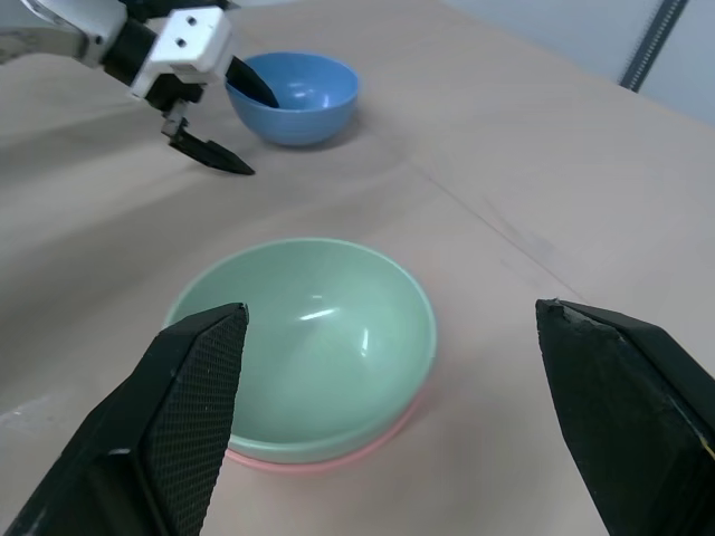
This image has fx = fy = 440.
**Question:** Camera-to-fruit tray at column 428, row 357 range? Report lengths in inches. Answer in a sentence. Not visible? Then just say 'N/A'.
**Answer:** N/A

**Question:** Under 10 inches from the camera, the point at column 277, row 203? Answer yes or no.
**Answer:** no

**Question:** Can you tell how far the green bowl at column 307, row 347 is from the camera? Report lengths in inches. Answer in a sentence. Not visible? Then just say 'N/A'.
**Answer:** The distance from the camera to the green bowl at column 307, row 347 comes out to 10 inches.

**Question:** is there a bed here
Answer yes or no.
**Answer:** no

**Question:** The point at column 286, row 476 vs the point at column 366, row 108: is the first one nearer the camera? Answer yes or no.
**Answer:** yes

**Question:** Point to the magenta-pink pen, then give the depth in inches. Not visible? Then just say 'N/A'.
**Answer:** N/A

